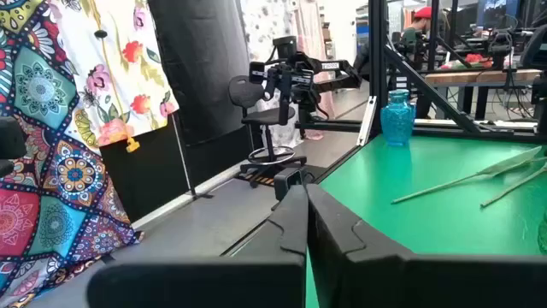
Estimate the distance that separates point (518,198) and point (166,15).
(a) 1.5 metres (b) 2.9 metres (c) 1.1 metres (d) 2.1 metres

d

Judge whether point (224,90) lies more than 3.4 metres away from the camera.
(a) No (b) Yes

a

What is the distance between point (224,90) and point (392,162), measured point to point?
(a) 3.9 metres (b) 2.0 metres

b

Quick check: how far is point (197,150) from point (474,195)?
(a) 4.2 metres (b) 2.0 metres (c) 8.7 metres (d) 18.2 metres

b

How far does point (166,15) lie from the point of view of this shot?
(a) 1.0 metres (b) 1.9 metres

b

the depth at point (474,195)?
(a) 0.7 metres (b) 0.4 metres

b

